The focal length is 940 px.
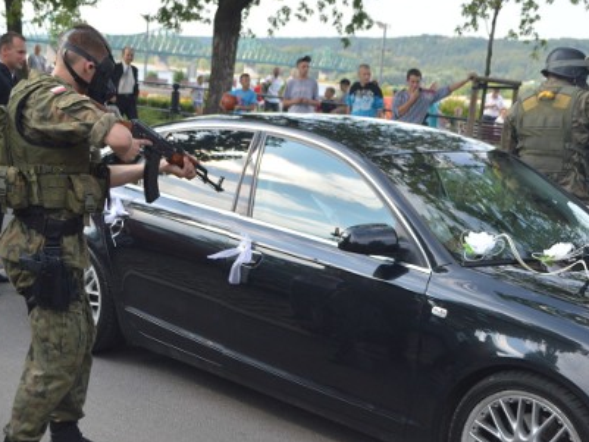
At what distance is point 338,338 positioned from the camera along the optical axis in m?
4.25

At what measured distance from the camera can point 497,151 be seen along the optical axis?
17.4 ft

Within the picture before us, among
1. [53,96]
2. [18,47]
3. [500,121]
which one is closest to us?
[53,96]

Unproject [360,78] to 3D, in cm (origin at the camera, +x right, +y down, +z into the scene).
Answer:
(104, -224, 1481)

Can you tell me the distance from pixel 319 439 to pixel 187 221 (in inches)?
54.1

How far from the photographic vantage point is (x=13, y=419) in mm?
3792

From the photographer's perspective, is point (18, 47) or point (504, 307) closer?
point (504, 307)

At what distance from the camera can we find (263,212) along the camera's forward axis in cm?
481

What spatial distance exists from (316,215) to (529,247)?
1.03m

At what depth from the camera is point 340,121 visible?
5.27 meters

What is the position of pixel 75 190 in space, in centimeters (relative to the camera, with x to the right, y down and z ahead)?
(-86, -12, 375)

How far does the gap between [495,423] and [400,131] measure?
2006 mm

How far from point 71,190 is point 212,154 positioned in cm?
158

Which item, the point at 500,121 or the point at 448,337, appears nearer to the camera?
the point at 448,337

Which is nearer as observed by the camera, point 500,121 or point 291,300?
point 291,300

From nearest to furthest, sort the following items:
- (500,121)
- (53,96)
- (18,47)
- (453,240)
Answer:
(53,96) < (453,240) < (18,47) < (500,121)

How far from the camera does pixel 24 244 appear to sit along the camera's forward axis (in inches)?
150

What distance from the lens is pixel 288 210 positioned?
471 centimetres

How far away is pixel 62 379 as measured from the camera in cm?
378

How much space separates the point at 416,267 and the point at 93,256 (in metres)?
2.26

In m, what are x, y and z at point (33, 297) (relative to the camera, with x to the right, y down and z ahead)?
(-1.04, 0.30, 3.77)

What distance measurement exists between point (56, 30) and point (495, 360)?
69.4ft

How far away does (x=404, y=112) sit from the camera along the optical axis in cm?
1300
